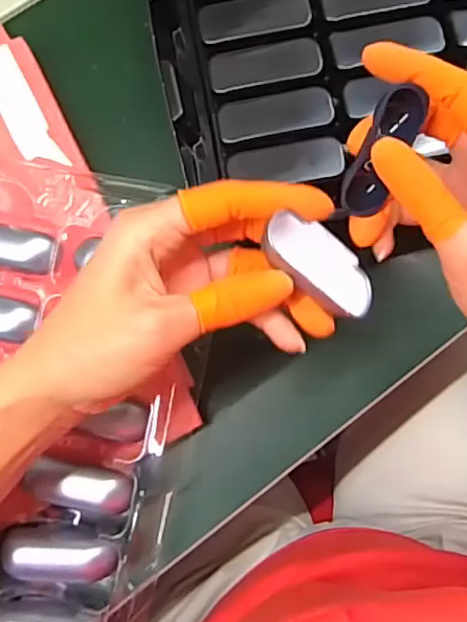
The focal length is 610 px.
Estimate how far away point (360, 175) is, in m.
0.247
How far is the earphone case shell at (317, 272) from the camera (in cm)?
25.9
